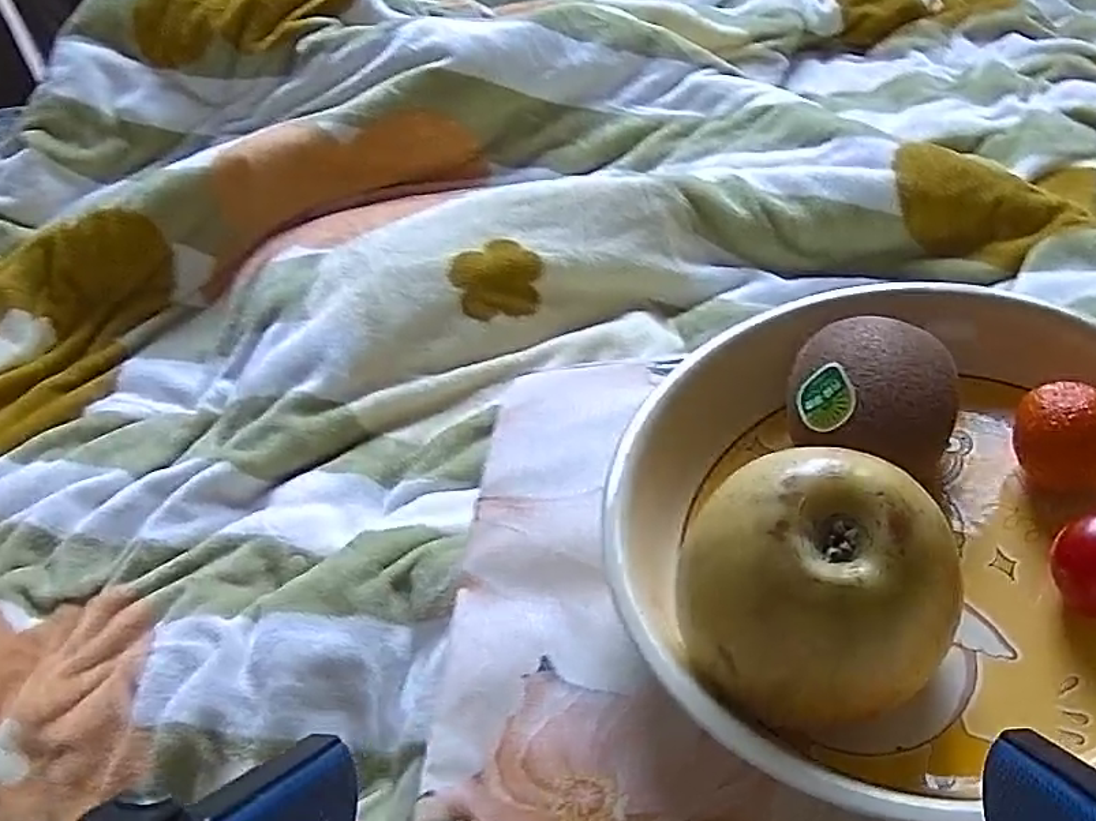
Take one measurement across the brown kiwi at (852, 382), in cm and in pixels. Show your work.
Real size ≈ 5.2 cm
Edges: (795, 361), (956, 421)
Apparent size = √((956 − 795)² + (421 − 361)²) = 172 px
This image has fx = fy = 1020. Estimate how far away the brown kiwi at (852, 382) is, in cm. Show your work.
Depth = focal length × real size ÷ apparent size = 1020 × 5.2 ÷ 172 = 30.8 cm
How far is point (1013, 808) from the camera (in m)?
0.123
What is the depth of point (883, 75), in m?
0.942
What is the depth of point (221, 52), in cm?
84.0
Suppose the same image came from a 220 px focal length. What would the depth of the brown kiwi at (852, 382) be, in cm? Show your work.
Depth = focal length × real size ÷ apparent size = 220 × 5.2 ÷ 172 = 6.7 cm
